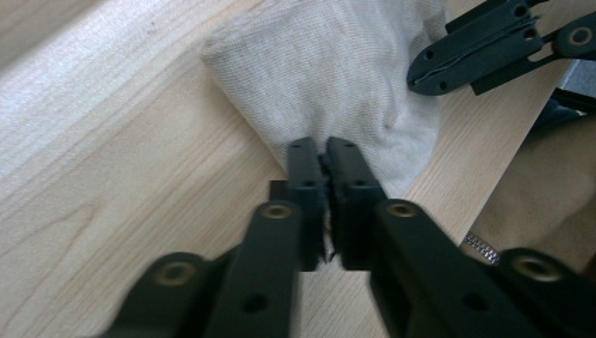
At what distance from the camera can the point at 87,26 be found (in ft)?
0.31

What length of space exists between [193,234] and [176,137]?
3.3cm

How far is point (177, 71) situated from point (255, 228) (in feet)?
0.23

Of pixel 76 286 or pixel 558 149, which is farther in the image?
pixel 558 149

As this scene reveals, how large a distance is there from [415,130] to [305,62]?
51mm

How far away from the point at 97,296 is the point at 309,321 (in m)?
0.07

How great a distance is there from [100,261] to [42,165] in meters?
0.03

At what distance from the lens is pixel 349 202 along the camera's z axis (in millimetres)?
74

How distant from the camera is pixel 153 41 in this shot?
102mm

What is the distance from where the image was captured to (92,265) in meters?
0.09

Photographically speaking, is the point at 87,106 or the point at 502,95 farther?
the point at 502,95

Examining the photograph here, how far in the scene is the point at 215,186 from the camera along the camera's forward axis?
107 millimetres

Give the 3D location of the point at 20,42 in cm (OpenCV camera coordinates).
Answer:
(-8.2, -3.7, 8.9)

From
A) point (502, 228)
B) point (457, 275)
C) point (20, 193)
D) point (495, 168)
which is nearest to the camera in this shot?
point (457, 275)

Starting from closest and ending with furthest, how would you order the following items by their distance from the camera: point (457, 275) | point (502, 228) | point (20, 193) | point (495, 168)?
point (457, 275), point (20, 193), point (495, 168), point (502, 228)

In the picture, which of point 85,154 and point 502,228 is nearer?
point 85,154

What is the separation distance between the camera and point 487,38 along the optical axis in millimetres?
97

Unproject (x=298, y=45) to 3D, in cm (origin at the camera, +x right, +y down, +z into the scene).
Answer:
(0.0, -3.6, 8.8)

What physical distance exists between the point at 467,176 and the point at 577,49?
0.234 ft

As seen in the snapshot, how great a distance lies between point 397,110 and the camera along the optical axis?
10.8cm

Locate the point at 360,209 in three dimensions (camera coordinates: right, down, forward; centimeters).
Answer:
(1.5, 1.0, 7.5)

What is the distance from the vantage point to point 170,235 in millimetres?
101

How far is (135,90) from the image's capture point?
99mm
